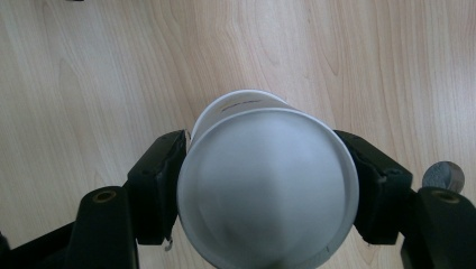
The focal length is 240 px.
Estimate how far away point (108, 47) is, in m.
0.256
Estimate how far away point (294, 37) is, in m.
0.259
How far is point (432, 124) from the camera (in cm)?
27.3
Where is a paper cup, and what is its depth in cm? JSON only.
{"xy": [268, 186], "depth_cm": 7.4}
